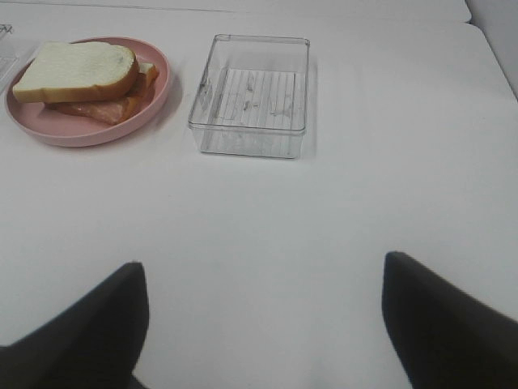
1. How far to go forward till I'm level with the sandwich at (x=95, y=80)? Report lengths in millimeters. A rough figure will do.
399 mm.
2. In order to align with the sandwich at (x=95, y=80), should the arm translate left or right?
Left.
3. Report the sandwich at (x=95, y=80)'s offset above or below the gripper's aim line in the gripper's frame. Report lengths in millimeters. A rough figure will do.
10 mm up.
